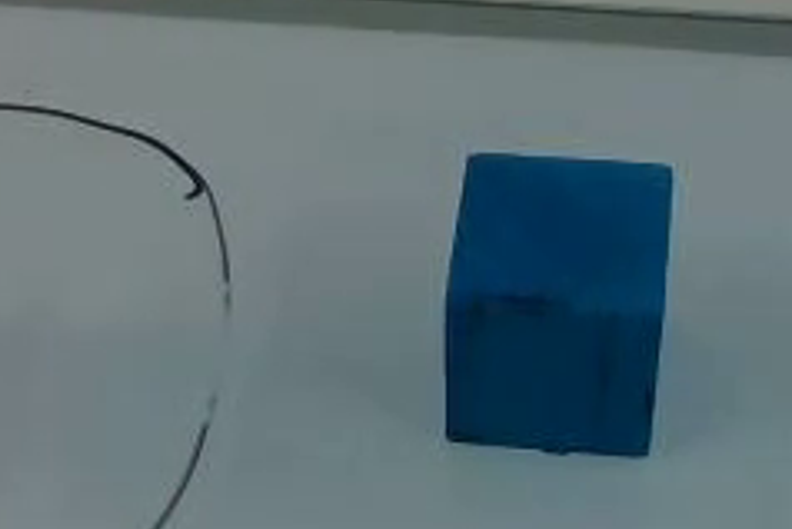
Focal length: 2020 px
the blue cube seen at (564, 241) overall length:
6.7 cm
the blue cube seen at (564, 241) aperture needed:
4.8 cm
